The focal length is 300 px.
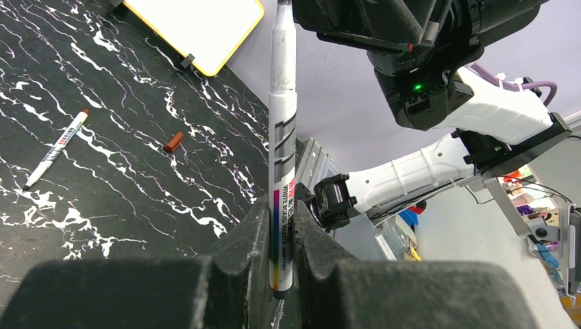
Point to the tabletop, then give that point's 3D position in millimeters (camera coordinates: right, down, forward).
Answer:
[123, 199], at (-212, 42, 387)

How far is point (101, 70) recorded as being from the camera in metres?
0.45

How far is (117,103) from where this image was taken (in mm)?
445

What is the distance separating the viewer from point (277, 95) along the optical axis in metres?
0.10

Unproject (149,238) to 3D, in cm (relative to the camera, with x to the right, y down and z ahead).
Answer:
(-17.8, 9.4, 38.6)

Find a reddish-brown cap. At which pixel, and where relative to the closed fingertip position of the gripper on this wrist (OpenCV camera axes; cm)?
[174, 142], offset (-17.7, -5.9, 32.8)

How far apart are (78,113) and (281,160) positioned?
0.41 metres

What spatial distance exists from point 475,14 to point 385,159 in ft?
2.06

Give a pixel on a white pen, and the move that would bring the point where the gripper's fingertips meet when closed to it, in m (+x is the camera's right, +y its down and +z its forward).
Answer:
(282, 137), offset (0.001, -0.029, -0.044)

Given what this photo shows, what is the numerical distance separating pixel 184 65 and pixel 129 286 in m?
0.59

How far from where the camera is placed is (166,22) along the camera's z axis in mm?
553

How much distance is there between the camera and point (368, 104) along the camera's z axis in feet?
2.37

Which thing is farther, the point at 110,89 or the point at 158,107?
the point at 158,107

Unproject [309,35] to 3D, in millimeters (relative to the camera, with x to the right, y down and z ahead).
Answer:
(54, -293, 660)

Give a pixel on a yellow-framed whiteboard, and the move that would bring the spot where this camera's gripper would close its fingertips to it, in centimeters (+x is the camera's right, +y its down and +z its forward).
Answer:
(199, 27), offset (-16.8, -29.4, 43.2)

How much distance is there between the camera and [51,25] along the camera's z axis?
427 millimetres

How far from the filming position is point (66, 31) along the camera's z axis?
44.1 centimetres

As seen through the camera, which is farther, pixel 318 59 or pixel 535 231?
pixel 535 231

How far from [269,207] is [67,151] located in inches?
14.20

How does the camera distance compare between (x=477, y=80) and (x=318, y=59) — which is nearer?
(x=477, y=80)

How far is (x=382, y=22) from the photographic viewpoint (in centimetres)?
12.3
